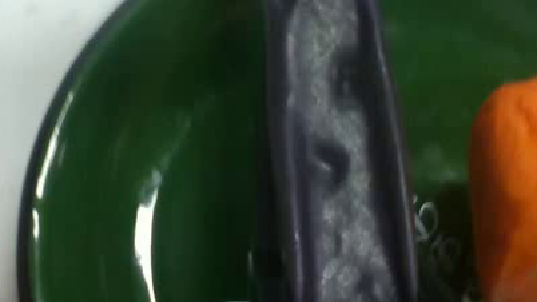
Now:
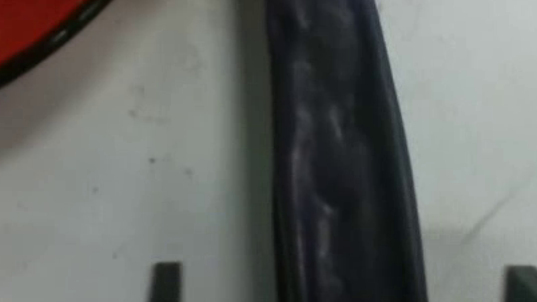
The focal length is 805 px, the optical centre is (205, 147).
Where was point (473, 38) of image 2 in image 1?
out of view
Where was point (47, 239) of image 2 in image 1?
out of view
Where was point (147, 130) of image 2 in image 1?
out of view
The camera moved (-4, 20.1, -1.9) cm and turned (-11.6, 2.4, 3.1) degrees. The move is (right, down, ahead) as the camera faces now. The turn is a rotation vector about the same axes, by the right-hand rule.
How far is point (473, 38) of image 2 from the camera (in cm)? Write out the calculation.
Match in image 1: out of view, so can't triangulate
Depth by eye ~ 22.9 cm
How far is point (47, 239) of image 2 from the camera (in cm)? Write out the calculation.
Match in image 1: out of view, so can't triangulate
Depth by eye ~ 22.7 cm
